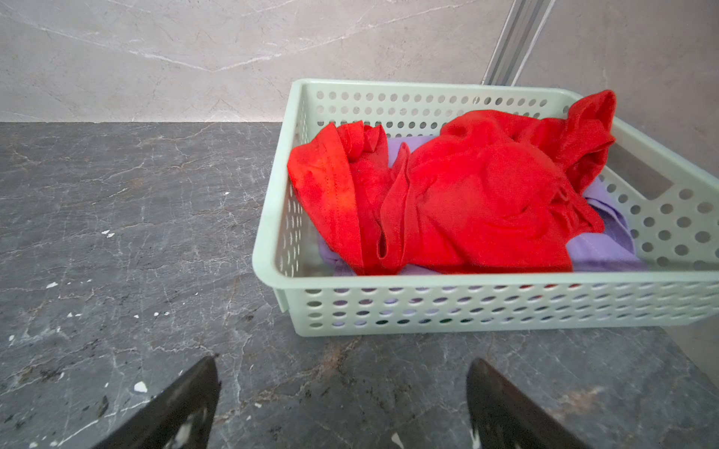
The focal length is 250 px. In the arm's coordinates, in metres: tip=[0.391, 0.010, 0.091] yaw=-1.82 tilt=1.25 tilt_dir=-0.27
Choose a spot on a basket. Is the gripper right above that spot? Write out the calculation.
Basket: at (535, 293)
Going straight down, the gripper lands at: (335, 416)
Offset right in the image ≈ 0.107 m
Offset up in the image ≈ 0.039 m
Image right, in the arm's axes = (cos(yaw), sin(yaw)) = (cos(-1.82), sin(-1.82)) = (-0.247, -0.969)
Image up, in the arm's axes = (-sin(yaw), cos(yaw)) = (0.969, -0.247)
Move = offset right × image right + offset up × image up = 0.107 × (-0.247, -0.969) + 0.039 × (0.969, -0.247) = (0.011, -0.113) m
Goal = tip + move = (0.391, 0.010) + (0.011, -0.113) = (0.402, -0.103) m
Distance to move = √(0.011² + (-0.113)²) = 0.114 m
Lined up (within 0.02 m)? 0.114 ≥ 0.02, so no
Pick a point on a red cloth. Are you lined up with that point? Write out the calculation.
Red cloth: at (475, 204)
Going straight down, the gripper lands at: (335, 416)
Offset right in the image ≈ 0.103 m
Offset up in the image ≈ 0.113 m
Image right, in the arm's axes = (cos(yaw), sin(yaw)) = (cos(-1.82), sin(-1.82)) = (-0.247, -0.969)
Image up, in the arm's axes = (-sin(yaw), cos(yaw)) = (0.969, -0.247)
Move = offset right × image right + offset up × image up = 0.103 × (-0.247, -0.969) + 0.113 × (0.969, -0.247) = (0.084, -0.128) m
Goal = tip + move = (0.391, 0.010) + (0.084, -0.128) = (0.475, -0.118) m
Distance to move = √(0.084² + (-0.128)²) = 0.153 m
Lined up (within 0.02 m)? 0.153 ≥ 0.02, so no
